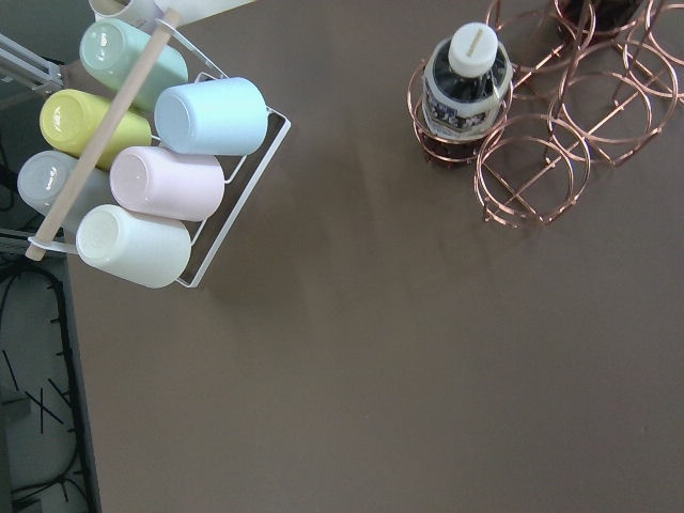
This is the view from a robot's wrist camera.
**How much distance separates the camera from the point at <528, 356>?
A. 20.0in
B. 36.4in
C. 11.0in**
A. 20.0in

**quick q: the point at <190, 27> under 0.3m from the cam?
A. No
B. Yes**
A. No

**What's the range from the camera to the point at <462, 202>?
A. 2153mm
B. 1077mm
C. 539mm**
C. 539mm

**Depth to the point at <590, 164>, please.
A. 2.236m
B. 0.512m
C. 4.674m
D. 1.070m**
B. 0.512m

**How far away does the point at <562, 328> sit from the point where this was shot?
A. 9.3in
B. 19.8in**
B. 19.8in

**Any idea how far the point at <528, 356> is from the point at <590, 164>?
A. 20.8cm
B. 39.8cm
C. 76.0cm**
A. 20.8cm

